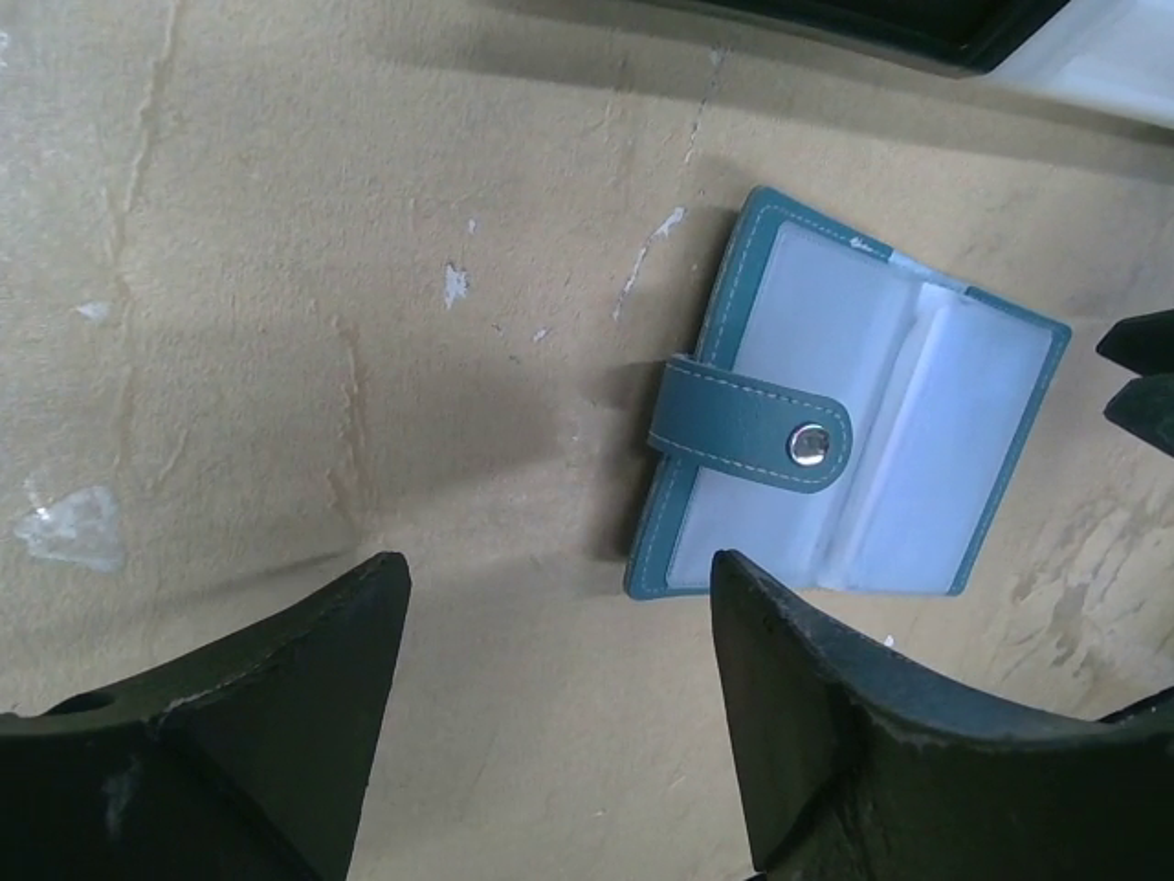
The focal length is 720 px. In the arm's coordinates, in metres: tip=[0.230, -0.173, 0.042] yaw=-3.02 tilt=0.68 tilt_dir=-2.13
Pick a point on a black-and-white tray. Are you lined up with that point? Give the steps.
Black-and-white tray: pixel (1119, 57)
Spot straight below the gripper: (505, 515)
Gap right in the picture ≈ 0.137 m
Gap up in the picture ≈ 0.105 m
Picture right, in the arm's axes = (cos(yaw), sin(yaw)) = (cos(-3.02), sin(-3.02)) = (-0.993, -0.121)
Picture up, in the arm's axes = (-sin(yaw), cos(yaw)) = (0.121, -0.993)
Move = gap right × picture right + gap up × picture up = 0.137 × (-0.993, -0.121) + 0.105 × (0.121, -0.993) = (-0.123, -0.121) m
Target = tip + move = (0.230, -0.173) + (-0.123, -0.121) = (0.107, -0.294) m
Distance to move = √((-0.123)² + (-0.121)²) = 0.173 m
Lined up (within 0.02 m)? 0.173 ≥ 0.02, so no
